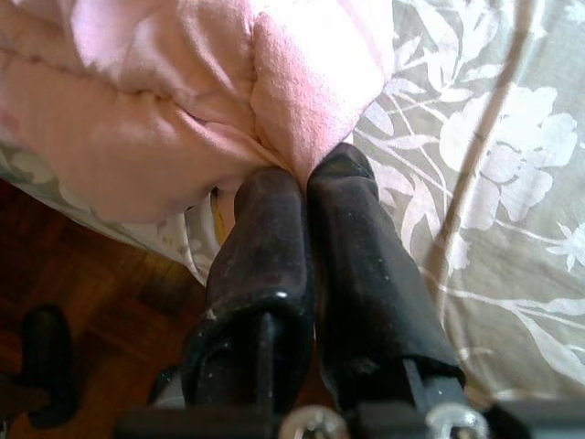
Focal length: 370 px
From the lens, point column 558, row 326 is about 26.4 cm away.
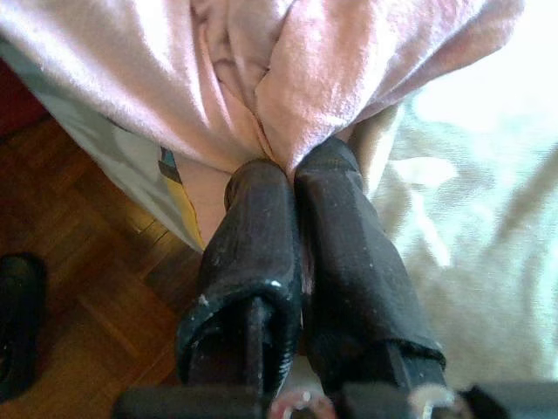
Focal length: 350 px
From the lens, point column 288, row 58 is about 7.3 cm away.
